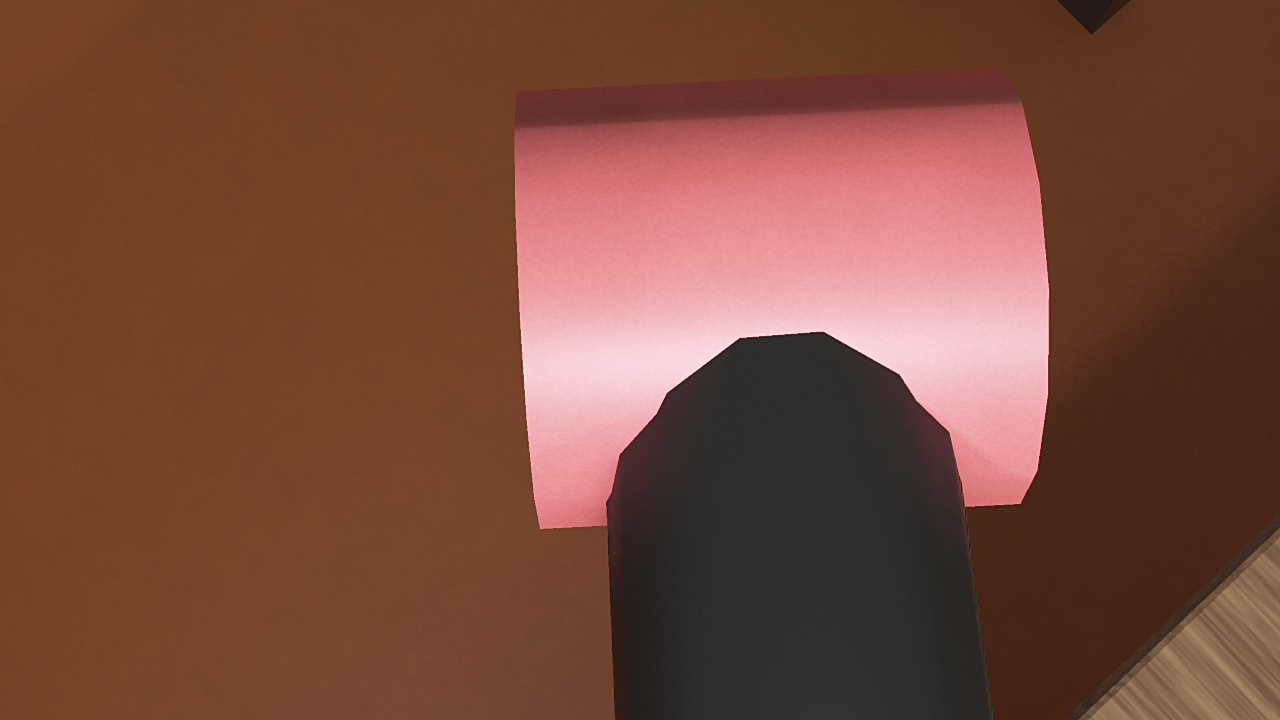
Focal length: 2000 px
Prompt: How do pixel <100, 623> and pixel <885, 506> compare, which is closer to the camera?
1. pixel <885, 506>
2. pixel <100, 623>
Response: 1. pixel <885, 506>

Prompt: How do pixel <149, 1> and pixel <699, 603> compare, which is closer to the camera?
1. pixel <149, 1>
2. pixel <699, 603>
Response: 2. pixel <699, 603>

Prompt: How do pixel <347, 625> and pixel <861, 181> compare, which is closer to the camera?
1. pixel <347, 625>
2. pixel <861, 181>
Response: 2. pixel <861, 181>

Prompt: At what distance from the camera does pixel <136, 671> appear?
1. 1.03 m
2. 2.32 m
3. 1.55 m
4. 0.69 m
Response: 3. 1.55 m

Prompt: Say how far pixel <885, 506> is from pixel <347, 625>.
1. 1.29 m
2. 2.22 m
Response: 1. 1.29 m

